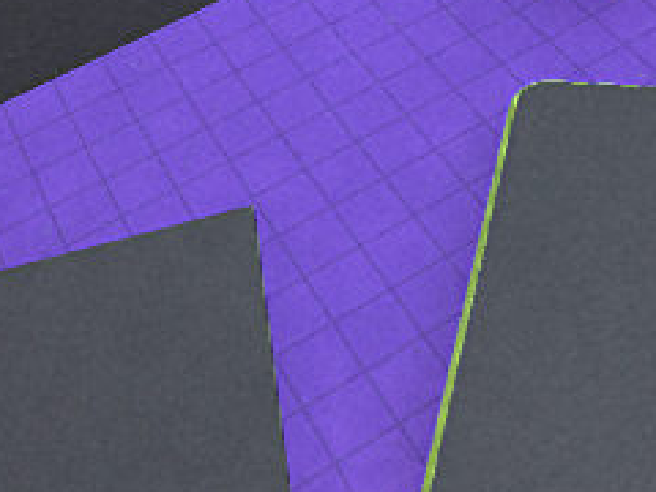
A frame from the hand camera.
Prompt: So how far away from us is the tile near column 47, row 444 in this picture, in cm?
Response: 22.0 cm

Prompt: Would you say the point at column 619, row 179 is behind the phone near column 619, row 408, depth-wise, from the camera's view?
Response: Yes

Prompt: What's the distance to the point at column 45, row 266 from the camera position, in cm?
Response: 25.0 cm

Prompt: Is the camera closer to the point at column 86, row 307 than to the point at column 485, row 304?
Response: No

